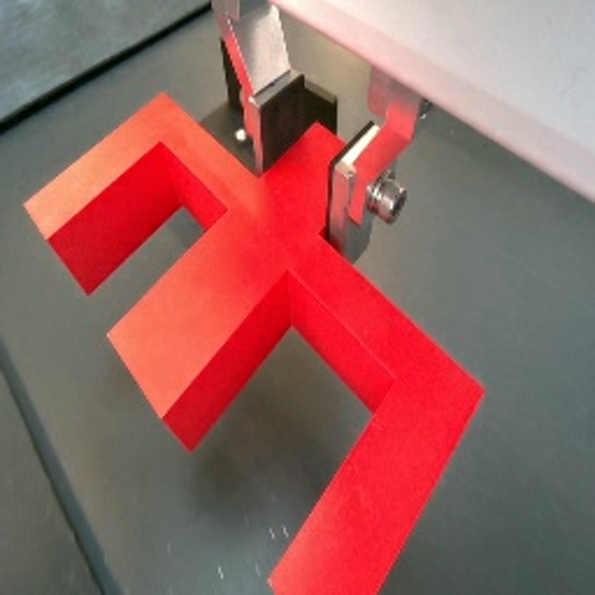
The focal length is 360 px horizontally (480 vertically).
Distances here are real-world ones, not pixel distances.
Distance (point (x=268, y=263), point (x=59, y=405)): 156 mm
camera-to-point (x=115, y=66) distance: 386 mm
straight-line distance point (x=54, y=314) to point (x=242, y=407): 139 mm
